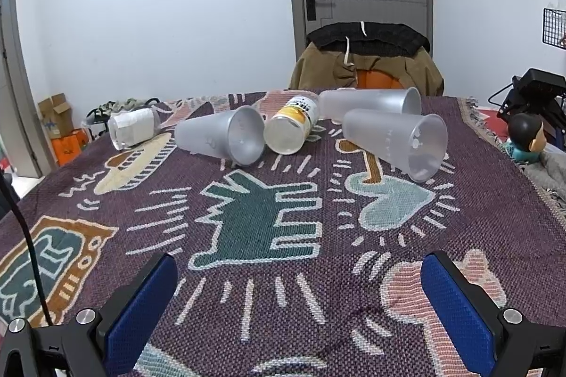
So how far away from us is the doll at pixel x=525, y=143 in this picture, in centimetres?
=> Close to 33.0 cm.
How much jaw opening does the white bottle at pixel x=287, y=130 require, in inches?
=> About 2.3 in.
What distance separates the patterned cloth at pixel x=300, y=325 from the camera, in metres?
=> 0.199 m or so.
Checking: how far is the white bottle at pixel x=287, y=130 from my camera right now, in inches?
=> About 16.6 in.
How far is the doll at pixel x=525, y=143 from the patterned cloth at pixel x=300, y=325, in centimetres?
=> It comes to 39.0 cm.
